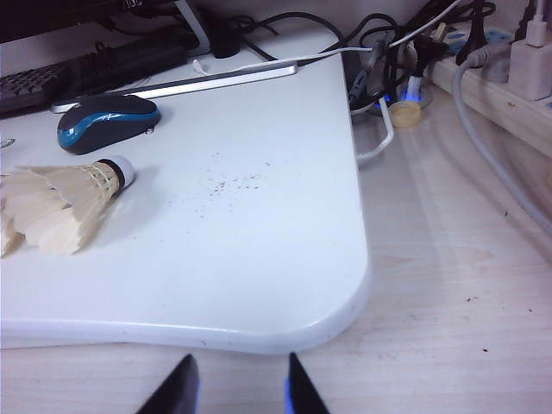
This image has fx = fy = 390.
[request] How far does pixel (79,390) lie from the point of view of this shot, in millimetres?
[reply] About 247 millimetres from the camera.
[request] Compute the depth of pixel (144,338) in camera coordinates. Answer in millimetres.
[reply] Roughly 209 millimetres.
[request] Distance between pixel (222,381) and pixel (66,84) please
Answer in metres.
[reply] The distance is about 0.452 metres.
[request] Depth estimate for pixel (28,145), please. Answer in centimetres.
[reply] Approximately 42.7 centimetres.
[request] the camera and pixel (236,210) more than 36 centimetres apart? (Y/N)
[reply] N
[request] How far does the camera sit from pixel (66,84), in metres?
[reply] It's about 0.510 metres away.
